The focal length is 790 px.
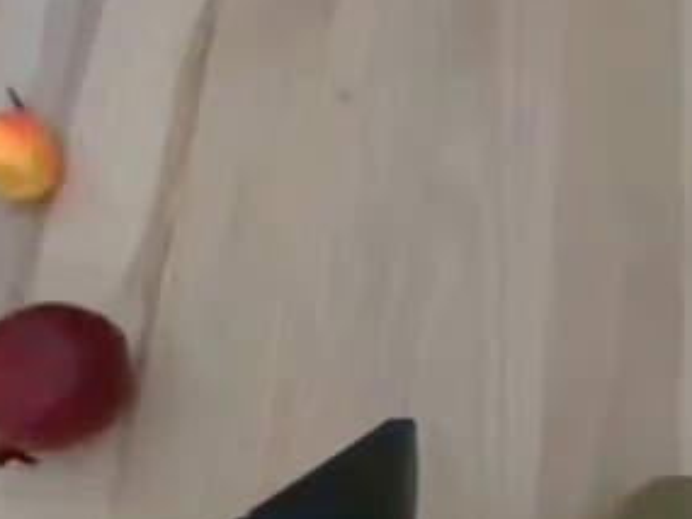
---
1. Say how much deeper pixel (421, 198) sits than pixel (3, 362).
I'd say 4 centimetres.
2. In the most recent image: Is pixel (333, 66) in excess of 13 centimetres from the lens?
Yes
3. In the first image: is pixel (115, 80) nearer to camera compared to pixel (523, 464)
No
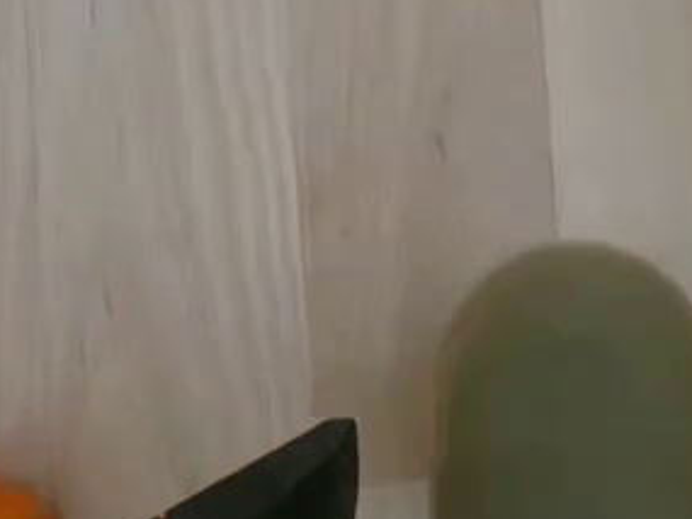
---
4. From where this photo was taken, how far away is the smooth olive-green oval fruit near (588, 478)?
It's about 13 centimetres away.
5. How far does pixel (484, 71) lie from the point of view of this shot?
Depth: 15 centimetres.
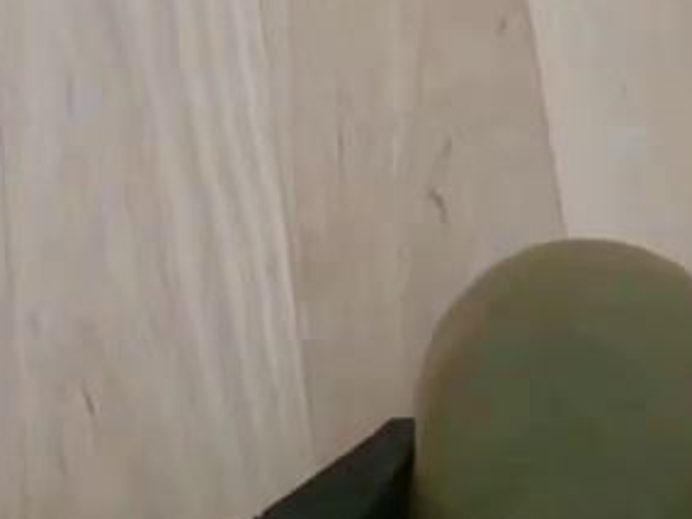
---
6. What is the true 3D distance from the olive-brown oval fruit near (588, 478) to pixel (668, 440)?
Estimated: 1 centimetre.
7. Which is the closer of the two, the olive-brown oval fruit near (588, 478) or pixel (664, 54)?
The olive-brown oval fruit near (588, 478) is closest.
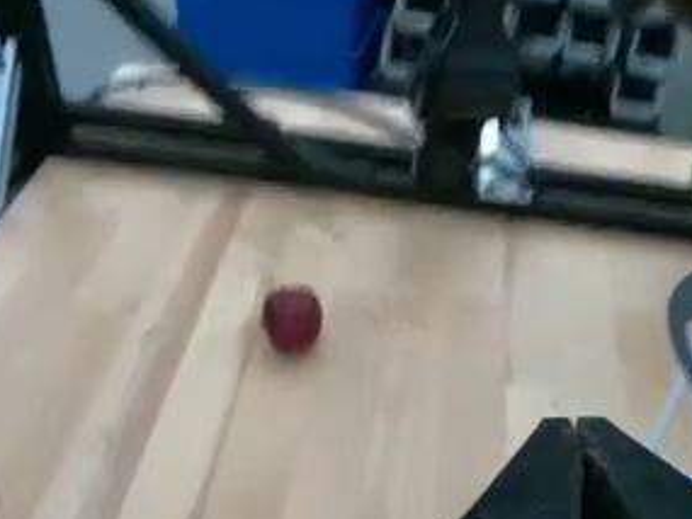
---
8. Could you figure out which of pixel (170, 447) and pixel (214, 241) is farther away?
Pixel (214, 241) sits farther back.
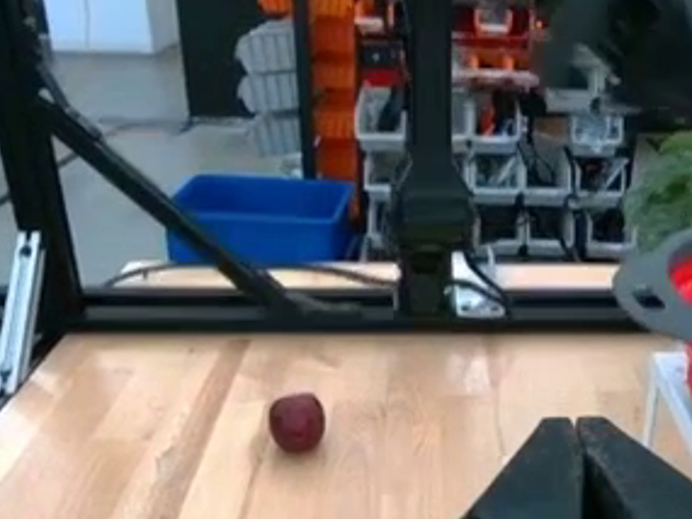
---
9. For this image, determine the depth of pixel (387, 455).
It's 62 centimetres away.
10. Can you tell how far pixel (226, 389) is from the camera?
Depth: 72 centimetres.
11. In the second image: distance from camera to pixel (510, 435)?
Looks like 13 centimetres.
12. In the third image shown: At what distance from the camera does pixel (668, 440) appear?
Its depth is about 8 centimetres.
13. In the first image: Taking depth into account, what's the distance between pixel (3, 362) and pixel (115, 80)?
That's roughly 13 centimetres.
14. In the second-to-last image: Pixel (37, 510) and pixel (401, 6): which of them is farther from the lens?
It would be pixel (401, 6).
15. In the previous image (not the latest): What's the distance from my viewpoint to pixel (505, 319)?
About 63 centimetres.
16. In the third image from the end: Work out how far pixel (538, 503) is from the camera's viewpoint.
It's 8 centimetres away.
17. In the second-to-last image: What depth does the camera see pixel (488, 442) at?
Approximately 53 centimetres.
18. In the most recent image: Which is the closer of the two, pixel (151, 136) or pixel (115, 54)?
Pixel (151, 136) is nearer the lens.
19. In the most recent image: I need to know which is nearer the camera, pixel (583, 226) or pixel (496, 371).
Should be pixel (496, 371).
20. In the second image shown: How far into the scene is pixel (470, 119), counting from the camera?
I'd say 15 centimetres.
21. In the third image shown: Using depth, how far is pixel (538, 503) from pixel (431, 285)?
Approximately 6 centimetres.
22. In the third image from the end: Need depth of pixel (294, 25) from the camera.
Looks like 15 centimetres.
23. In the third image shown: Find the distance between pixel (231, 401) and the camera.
Approximately 14 centimetres.
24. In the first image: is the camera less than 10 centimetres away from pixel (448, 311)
No
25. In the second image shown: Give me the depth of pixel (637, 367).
Estimated at 13 centimetres.
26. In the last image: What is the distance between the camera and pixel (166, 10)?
Pixel (166, 10) sits about 556 centimetres away.
